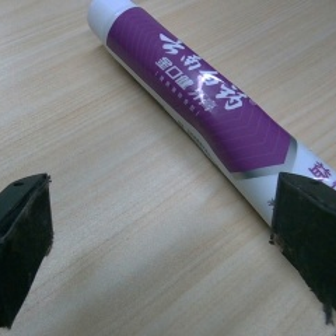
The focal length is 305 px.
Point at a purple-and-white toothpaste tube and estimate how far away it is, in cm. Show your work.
Pixel: (205, 98)
Endpoints: (221, 171), (267, 115)
Apparent size = sqrt((267 - 221)**2 + (171 - 115)**2) = 72 px
Actual size ~ 3.2 cm
Depth = focal length * actual size / apparent size = 305 * 3.2 / 72 = 13.6 cm
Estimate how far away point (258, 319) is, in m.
0.116
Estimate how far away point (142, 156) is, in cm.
15.2
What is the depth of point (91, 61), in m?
0.185
